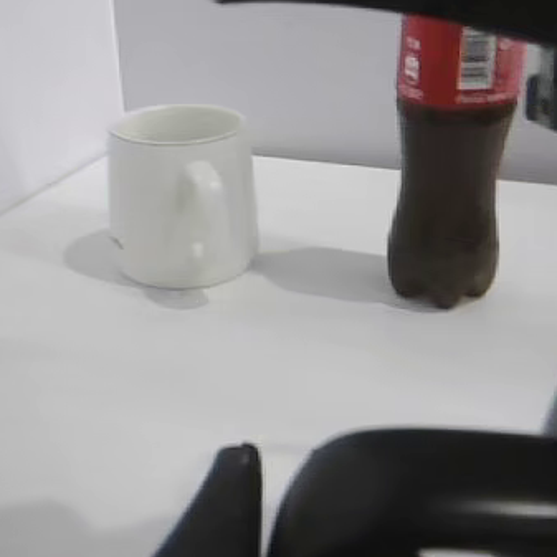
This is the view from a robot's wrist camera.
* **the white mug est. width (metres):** 0.09
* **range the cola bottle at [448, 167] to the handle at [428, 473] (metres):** 0.37
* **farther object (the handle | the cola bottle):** cola bottle
